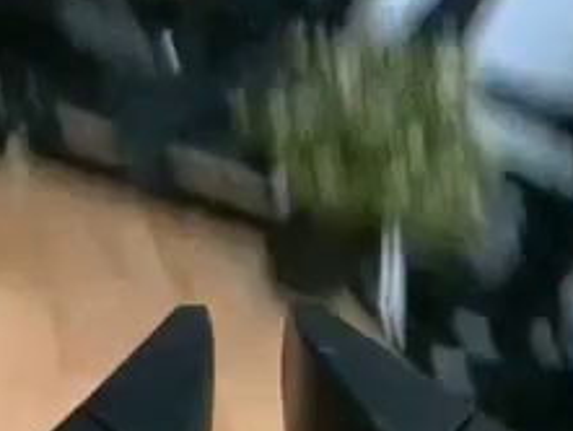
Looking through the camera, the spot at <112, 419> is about seven centimetres away.
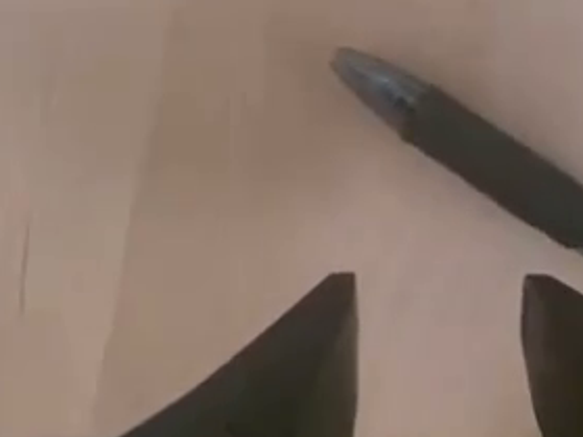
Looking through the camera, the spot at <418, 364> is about fourteen centimetres away.
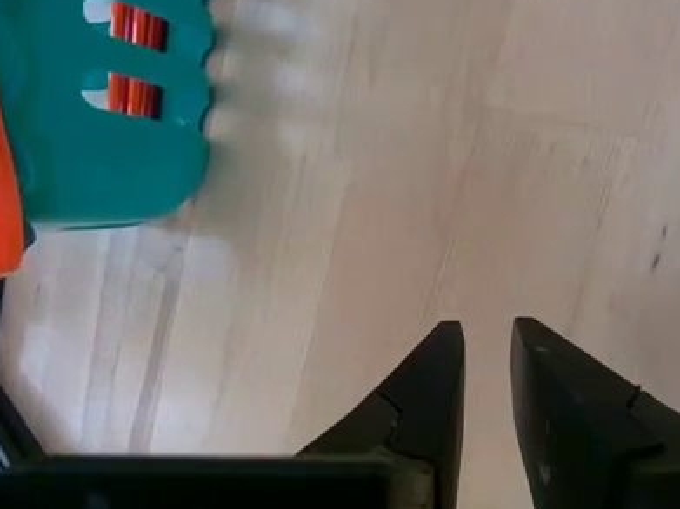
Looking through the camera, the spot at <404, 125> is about eighteen centimetres away.
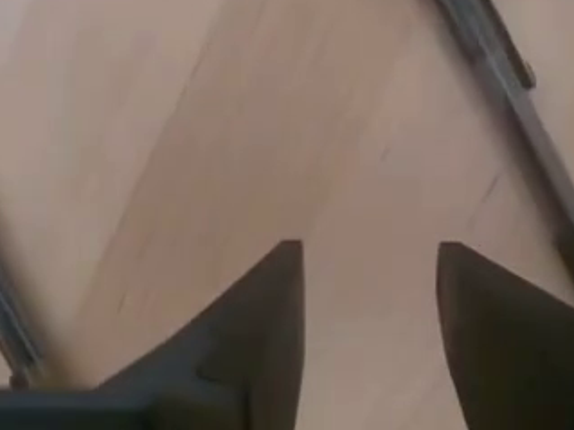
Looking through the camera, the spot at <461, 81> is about fourteen centimetres away.
